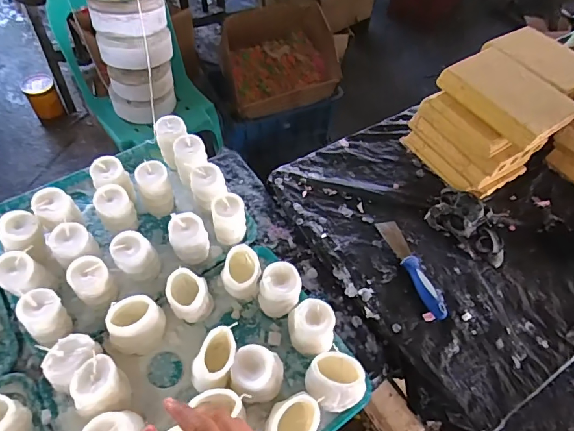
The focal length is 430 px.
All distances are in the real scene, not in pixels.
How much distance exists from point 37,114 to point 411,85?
1.76 m

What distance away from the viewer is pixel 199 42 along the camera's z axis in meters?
2.28

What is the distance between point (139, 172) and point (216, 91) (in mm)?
1001

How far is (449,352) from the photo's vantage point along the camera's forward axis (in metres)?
0.71

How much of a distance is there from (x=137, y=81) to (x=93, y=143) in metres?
0.65

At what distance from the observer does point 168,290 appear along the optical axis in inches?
27.29

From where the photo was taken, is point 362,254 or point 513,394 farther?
point 362,254

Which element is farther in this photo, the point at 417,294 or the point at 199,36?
the point at 199,36

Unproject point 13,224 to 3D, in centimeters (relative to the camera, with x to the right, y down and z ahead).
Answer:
(-45.4, 1.6, 72.2)

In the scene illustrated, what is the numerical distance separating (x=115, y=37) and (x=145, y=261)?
86.5cm

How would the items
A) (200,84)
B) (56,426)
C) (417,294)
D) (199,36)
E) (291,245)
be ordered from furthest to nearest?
1. (199,36)
2. (200,84)
3. (291,245)
4. (417,294)
5. (56,426)

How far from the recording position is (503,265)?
81.4cm

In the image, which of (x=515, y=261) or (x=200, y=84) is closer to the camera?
(x=515, y=261)

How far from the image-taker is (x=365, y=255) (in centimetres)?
80.2

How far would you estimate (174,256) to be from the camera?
2.684ft

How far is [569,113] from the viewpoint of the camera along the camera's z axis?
0.76 m

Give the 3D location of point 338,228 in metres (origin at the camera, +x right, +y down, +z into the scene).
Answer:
(0.099, 0.024, 0.834)

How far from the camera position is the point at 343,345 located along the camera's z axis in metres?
0.73

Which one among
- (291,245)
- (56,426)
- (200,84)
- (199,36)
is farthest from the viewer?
(199,36)

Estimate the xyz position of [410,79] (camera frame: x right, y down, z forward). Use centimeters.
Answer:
(63.6, -70.0, 223.1)

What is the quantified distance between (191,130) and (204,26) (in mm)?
1095

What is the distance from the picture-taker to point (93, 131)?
1.91 m

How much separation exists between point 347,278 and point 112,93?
1.07 metres
